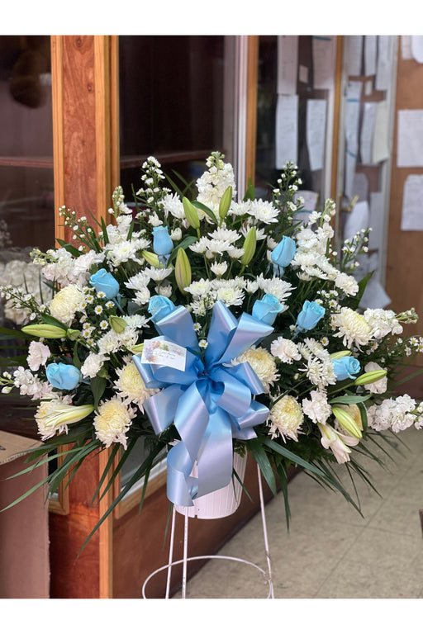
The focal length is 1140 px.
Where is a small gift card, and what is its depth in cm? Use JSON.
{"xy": [163, 353], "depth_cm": 205.3}
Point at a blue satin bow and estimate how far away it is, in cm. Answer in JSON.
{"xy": [206, 399], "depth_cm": 213.2}
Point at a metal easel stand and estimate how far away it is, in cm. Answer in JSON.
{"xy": [211, 556], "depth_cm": 252.3}
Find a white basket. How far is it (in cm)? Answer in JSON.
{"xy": [219, 497], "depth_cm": 229.7}
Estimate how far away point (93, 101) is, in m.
2.86
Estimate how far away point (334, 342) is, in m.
2.26
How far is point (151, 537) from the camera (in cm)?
335.4
